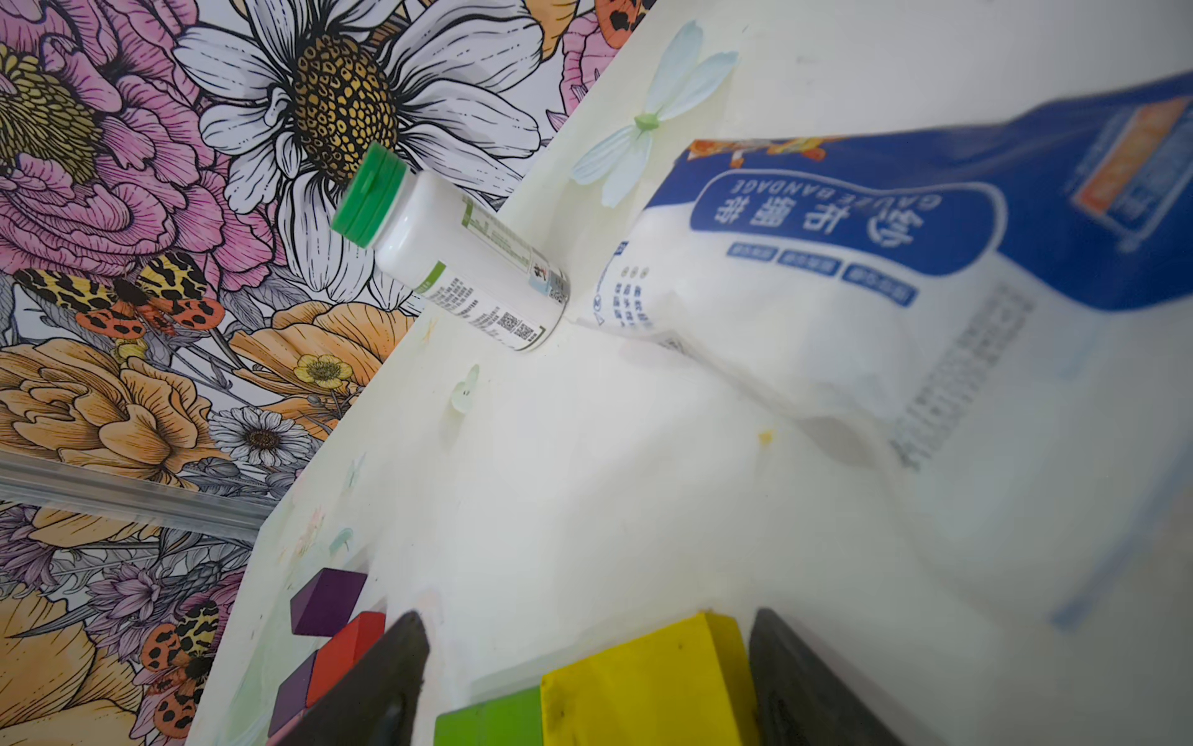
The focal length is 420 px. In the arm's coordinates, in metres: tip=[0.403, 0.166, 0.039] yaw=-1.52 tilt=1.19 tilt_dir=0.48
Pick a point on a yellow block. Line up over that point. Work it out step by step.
Yellow block: at (644, 685)
Where the gripper would land: (651, 632)
Offset right in the picture: about -0.003 m
Offset up in the picture: about -0.011 m
Picture right, in the arm's axes = (cos(yaw), sin(yaw)) = (cos(-1.52), sin(-1.52)) = (0.051, -0.999)
Picture up, in the arm's axes = (-sin(yaw), cos(yaw)) = (0.999, 0.051)
Move = offset right * picture right + offset up * picture up = -0.003 * (0.051, -0.999) + (-0.011) * (0.999, 0.051) = (-0.011, 0.002) m
Goal = tip + move = (0.403, 0.166) + (-0.011, 0.002) = (0.392, 0.168) m
Length of the move = sqrt((-0.011)^2 + 0.002^2) = 0.011 m
Lined up to begin with (within 0.02 m)? 0.011 < 0.02, so yes
